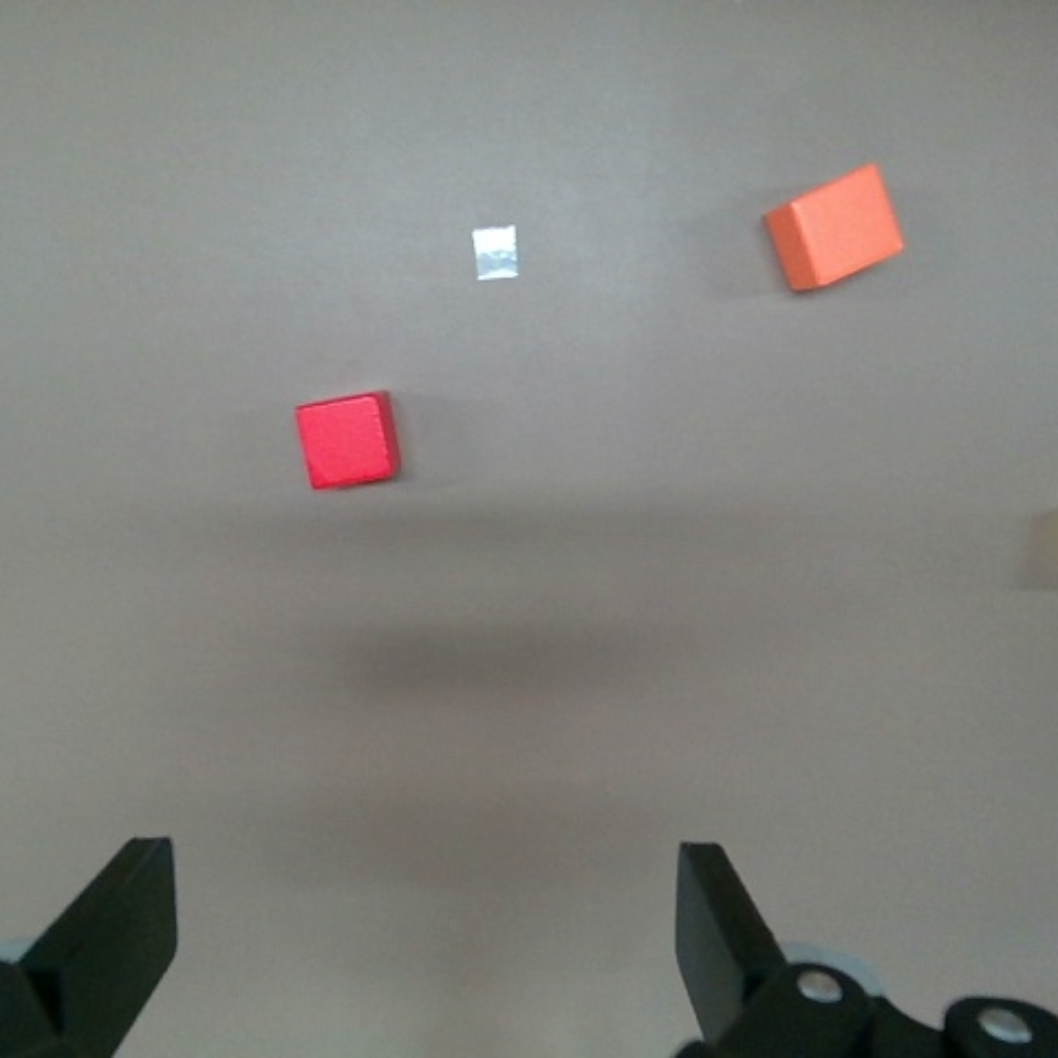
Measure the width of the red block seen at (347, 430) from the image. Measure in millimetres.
53
